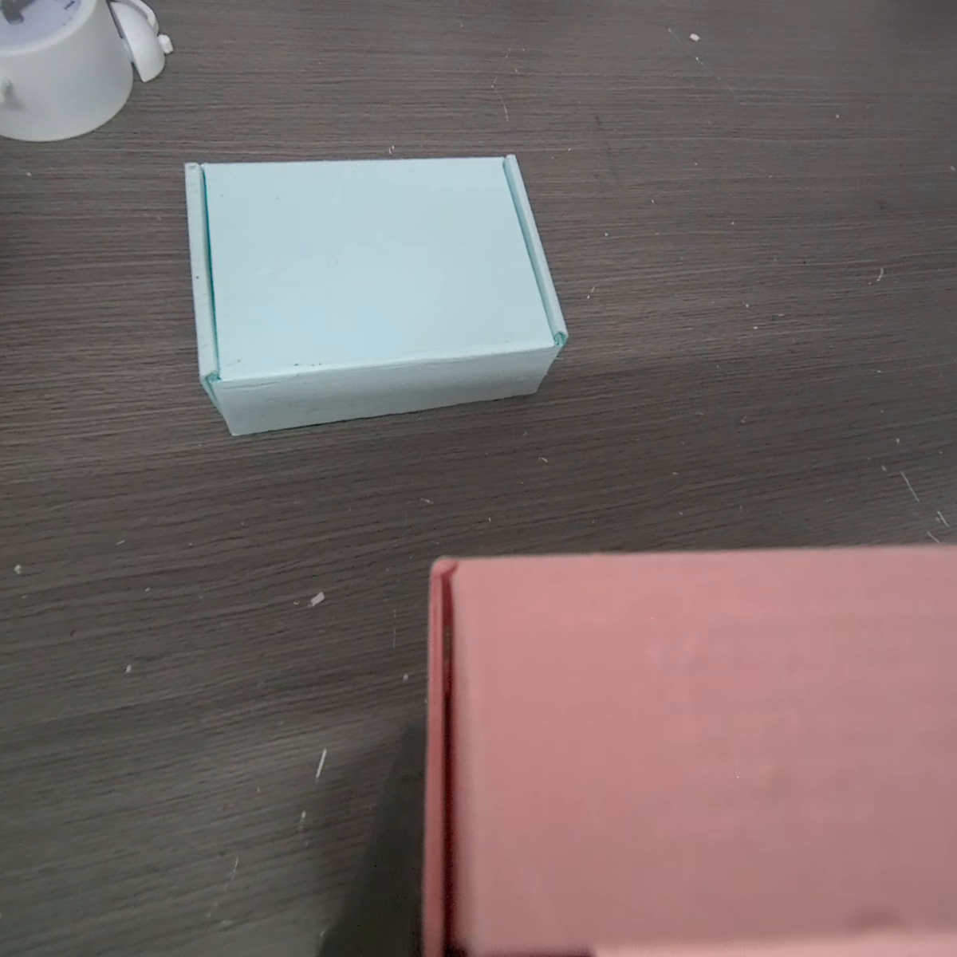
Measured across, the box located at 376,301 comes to 0.15 meters.
